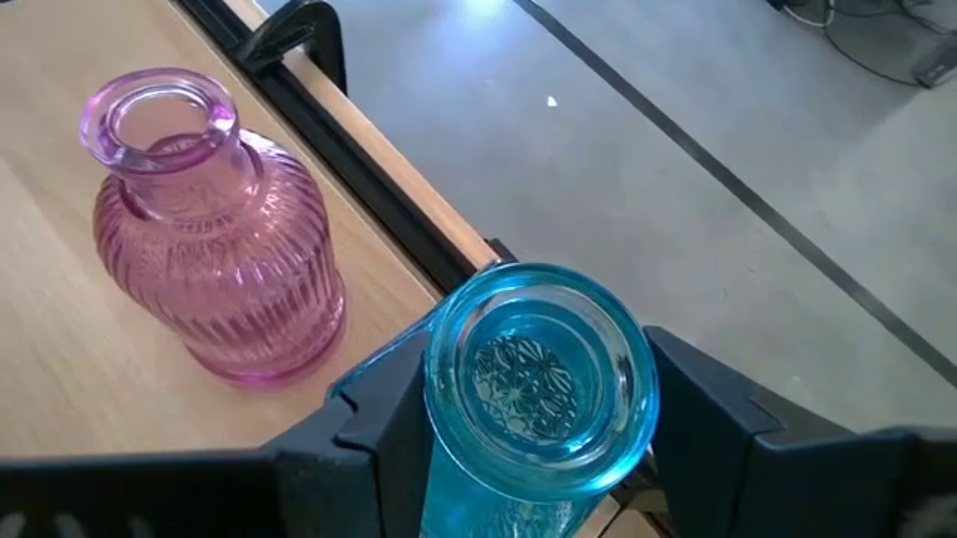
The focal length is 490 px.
Operator: What does the pink vase at <211, 223> measure across? Tell me briefly.
Robot: About 0.058 m, judging by the image.
Operator: Depth to the pink vase at <211, 223>, please. Answer in a sentence.
Robot: That's 0.120 m.
Operator: Estimate the distance between the camera and the blue vase at <543, 381>. Tell me briefly.
Robot: 0.092 m.
